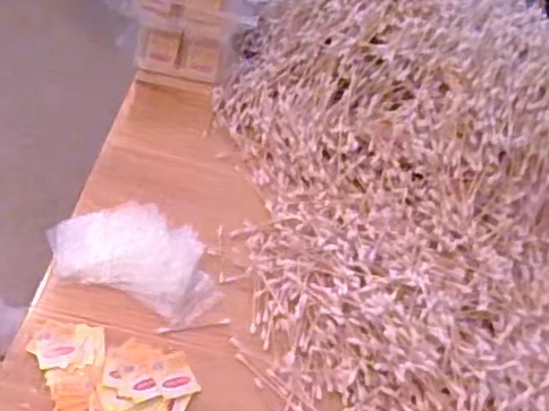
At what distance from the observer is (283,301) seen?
627 mm

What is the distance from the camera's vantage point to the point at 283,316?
61.9 centimetres

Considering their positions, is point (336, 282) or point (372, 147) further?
point (372, 147)

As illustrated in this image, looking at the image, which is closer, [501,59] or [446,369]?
[446,369]

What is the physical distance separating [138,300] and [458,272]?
301mm

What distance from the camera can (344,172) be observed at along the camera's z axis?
75.6cm

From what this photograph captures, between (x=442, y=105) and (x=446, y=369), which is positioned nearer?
(x=446, y=369)

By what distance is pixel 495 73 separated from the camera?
2.441 ft

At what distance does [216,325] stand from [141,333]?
7.1cm

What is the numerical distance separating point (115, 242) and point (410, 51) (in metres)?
0.391

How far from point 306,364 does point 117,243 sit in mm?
214

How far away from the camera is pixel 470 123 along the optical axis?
73.2 centimetres

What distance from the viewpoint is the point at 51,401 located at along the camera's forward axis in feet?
1.723

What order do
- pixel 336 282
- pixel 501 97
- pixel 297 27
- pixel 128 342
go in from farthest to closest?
1. pixel 297 27
2. pixel 501 97
3. pixel 336 282
4. pixel 128 342

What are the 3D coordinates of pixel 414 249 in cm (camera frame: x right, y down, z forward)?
(13.0, 4.5, 66.8)

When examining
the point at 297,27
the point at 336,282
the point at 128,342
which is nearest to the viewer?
the point at 128,342

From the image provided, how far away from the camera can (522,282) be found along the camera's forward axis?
2.233ft

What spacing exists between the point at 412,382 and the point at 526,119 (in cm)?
30.3

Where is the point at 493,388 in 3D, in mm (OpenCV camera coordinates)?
(175, 153, 574)

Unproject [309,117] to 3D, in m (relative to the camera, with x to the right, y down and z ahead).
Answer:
(0.034, -0.099, 0.778)

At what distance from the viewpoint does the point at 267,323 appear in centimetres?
61.6

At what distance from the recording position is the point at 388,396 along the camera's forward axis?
0.571 meters

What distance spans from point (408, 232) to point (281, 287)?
0.462 feet
